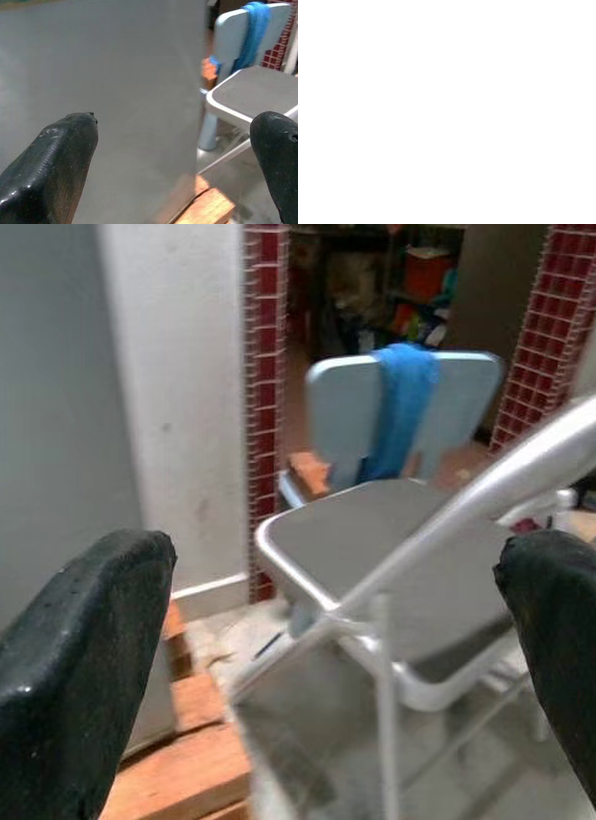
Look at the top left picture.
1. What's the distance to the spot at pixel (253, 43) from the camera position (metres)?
Approximately 0.925 m.
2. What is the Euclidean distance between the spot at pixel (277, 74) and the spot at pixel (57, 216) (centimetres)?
Around 103.8 cm, point to point.
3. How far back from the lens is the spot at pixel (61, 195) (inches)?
The spot at pixel (61, 195) sits about 2.8 in away.
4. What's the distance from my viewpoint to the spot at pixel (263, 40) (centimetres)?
About 98.9 cm.
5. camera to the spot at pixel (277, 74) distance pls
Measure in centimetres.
Depth: 94.6 cm.
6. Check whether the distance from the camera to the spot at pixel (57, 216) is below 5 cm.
no
